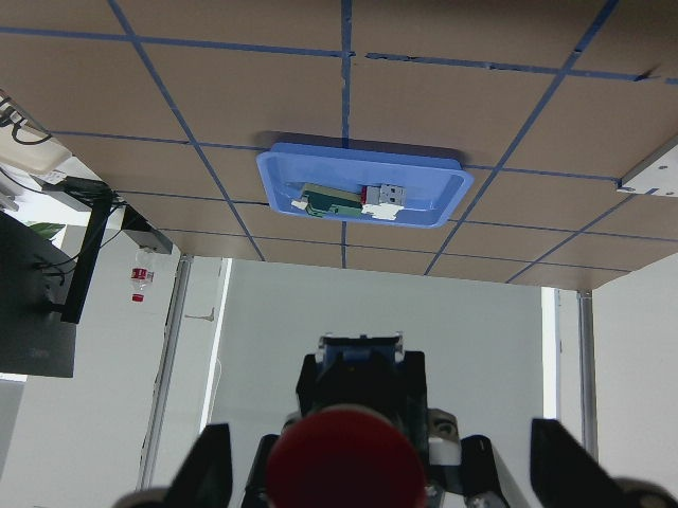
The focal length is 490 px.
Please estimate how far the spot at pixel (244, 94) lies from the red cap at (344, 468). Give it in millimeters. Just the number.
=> 565
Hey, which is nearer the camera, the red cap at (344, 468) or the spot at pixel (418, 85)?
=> red cap at (344, 468)
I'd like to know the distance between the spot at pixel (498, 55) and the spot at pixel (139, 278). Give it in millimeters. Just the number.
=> 1233
